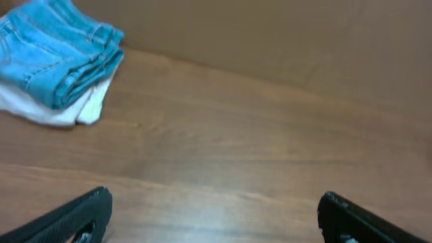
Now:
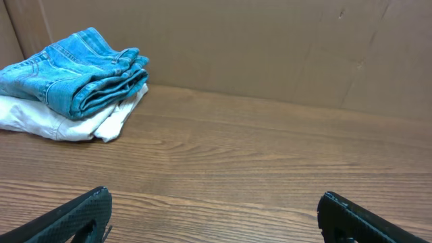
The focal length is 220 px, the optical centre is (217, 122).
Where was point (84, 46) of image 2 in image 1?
[51, 13]
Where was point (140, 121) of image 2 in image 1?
[117, 100]
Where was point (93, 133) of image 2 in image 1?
[75, 120]
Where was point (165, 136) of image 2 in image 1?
[141, 118]
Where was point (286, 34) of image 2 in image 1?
[265, 18]
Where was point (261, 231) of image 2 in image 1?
[209, 208]
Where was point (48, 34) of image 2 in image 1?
out of view
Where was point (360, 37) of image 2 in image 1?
[333, 31]
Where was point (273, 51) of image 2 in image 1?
[250, 32]
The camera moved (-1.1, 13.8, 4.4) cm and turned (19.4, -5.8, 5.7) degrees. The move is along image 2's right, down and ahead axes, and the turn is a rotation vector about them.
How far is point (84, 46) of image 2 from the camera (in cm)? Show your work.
Match in image 1: (51, 13)
Lens distortion: small
Without the rotation = (51, 13) rotated by (-19.4, 5.8, -5.7) degrees = (90, 112)
Shift in y = 112 − 46 = 66 px
Pixels from centre = 112 − 122 = -10 px
Depth = (focal length × move down − pixels from centre × move ahead) ÷ shift = (220 × 13.8 − (-10) × 4.4) ÷ 66 = (3036 − (-44)) ÷ 66 = 3080 ÷ 66 = 46.7 cm
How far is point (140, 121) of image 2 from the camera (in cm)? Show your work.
Match in image 1: (117, 100)
Lens distortion: small
Without the rotation = (117, 100) rotated by (-19.4, 5.8, -5.7) degrees = (142, 184)
Shift in y = 184 − 121 = 63 px
Pixels from centre = 184 − 122 = 62 px
Depth = (focal length × move down − pixels from centre × move ahead) ÷ shift = (220 × 13.8 − 62 × 4.4) ÷ 63 = (3036 − 272.8) ÷ 63 = 2763.2 ÷ 63 = 43.9 cm
